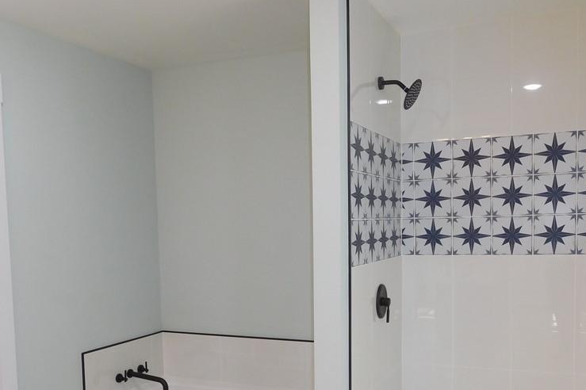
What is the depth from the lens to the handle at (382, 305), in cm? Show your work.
Opposite edges: (383, 284), (383, 319)
True size parallel to the image plane: about 17.9 cm
Size in the image = 319 - 284 = 35 px
Focal length: about 590 px
Distance from the camera = focal length * true size / size in the image = 590 * 17.9 / 35 = 301.7 cm
